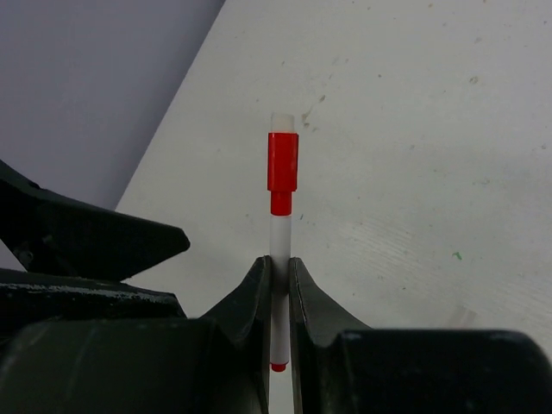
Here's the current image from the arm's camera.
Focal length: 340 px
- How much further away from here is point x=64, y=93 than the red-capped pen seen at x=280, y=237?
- about 37.3 cm
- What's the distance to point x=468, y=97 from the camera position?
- about 31.7 cm
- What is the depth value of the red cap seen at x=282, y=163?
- about 13.1 cm
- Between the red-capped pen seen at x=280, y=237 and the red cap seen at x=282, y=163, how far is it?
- about 3.0 cm
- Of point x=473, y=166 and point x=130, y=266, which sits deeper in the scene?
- point x=473, y=166
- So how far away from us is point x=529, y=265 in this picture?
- about 25.3 cm
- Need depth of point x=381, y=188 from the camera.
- about 33.5 cm
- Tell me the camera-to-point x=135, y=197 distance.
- about 56.0 cm
